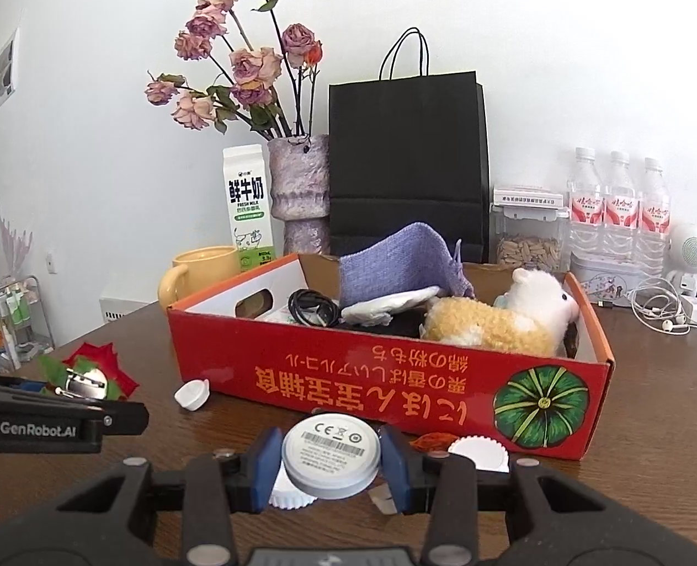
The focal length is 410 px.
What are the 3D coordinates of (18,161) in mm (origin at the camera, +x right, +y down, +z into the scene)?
(-1469, -618, 1358)

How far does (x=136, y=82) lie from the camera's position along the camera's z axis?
95.2 cm

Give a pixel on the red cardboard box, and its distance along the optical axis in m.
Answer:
(331, 368), 0.266 m

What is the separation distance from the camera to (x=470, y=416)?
23.7cm

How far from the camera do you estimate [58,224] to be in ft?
4.218

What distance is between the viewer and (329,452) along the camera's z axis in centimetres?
12.4

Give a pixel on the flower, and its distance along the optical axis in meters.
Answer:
(102, 360), 0.204 meters

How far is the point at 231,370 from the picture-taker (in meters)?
0.304

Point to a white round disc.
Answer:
(331,451)

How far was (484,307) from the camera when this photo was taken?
0.945 ft

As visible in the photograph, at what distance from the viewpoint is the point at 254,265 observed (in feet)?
2.352

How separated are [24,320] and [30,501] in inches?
63.62

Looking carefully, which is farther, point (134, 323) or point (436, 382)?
point (134, 323)

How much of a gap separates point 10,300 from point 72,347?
1.309 m

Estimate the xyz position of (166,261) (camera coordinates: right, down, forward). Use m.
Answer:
(-0.497, -0.069, 1.057)

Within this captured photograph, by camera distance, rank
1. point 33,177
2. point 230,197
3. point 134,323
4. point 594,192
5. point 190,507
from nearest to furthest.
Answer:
point 190,507 < point 134,323 < point 594,192 < point 230,197 < point 33,177

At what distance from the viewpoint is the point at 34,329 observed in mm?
1548

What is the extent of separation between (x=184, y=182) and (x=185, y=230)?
0.125 meters

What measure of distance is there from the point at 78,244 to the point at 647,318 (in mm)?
1600

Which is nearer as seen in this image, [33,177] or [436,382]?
[436,382]
